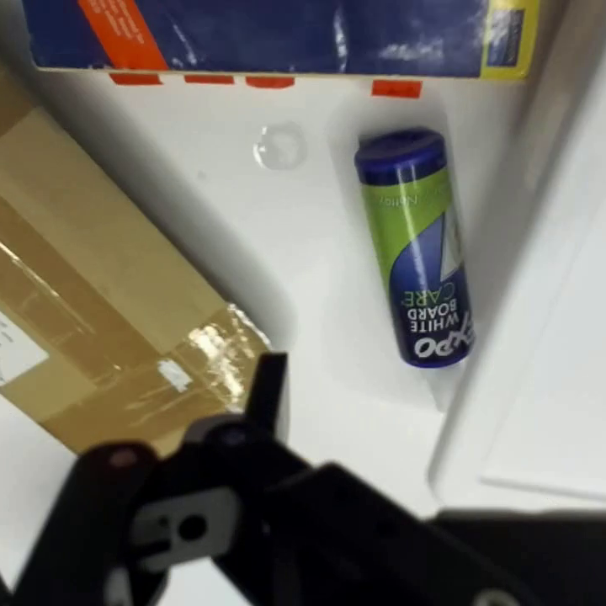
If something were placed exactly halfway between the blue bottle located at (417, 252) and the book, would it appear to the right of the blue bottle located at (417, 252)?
No.
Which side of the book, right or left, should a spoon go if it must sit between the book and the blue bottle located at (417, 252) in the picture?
Right.
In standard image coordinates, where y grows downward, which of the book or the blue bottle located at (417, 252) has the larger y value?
The blue bottle.
